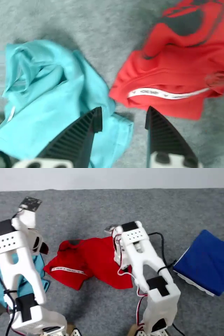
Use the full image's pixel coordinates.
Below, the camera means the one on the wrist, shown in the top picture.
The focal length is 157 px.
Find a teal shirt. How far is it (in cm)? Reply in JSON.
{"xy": [53, 101], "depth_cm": 21.7}
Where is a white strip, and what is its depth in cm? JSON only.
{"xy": [164, 92], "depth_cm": 21.0}
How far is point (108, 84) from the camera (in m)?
0.24
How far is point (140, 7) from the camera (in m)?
0.21
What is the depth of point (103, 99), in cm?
23.3
